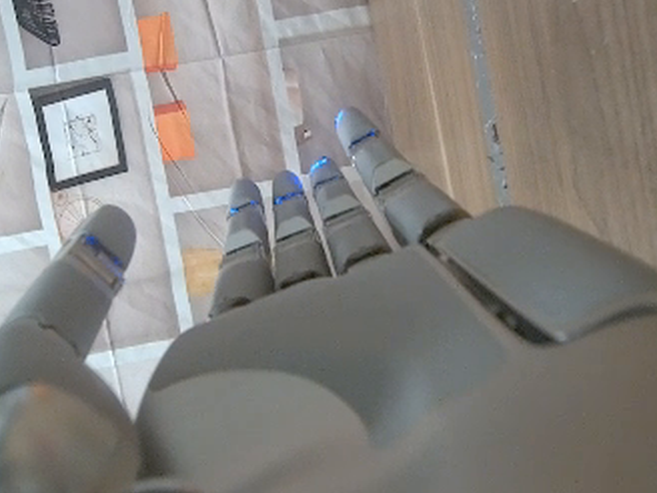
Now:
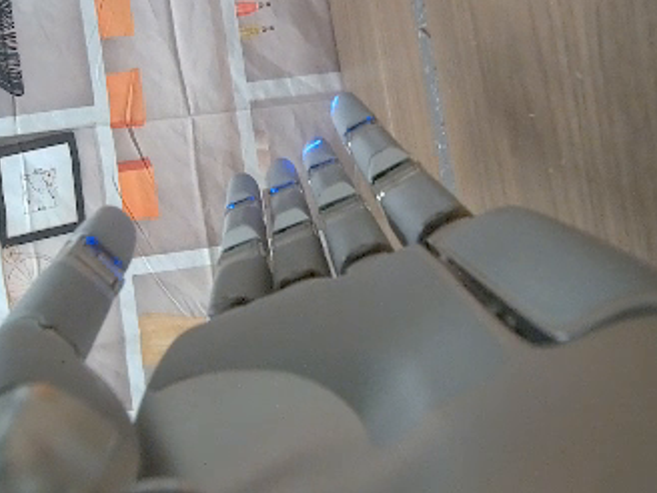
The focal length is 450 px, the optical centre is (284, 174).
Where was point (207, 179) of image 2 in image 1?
[240, 119]
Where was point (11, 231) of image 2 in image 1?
[58, 176]
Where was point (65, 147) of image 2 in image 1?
[103, 93]
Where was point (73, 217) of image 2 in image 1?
[115, 161]
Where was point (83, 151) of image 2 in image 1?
[120, 96]
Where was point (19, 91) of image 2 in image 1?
[55, 40]
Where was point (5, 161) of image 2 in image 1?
[47, 109]
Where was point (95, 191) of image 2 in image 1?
[134, 134]
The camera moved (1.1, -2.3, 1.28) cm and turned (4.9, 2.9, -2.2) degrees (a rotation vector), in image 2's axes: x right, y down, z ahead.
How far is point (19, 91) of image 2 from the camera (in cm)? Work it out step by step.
Match in image 1: (55, 40)
Lens distortion: small, but non-square pixels can throw off triangulation
Depth by eye ≈ 50.9 cm
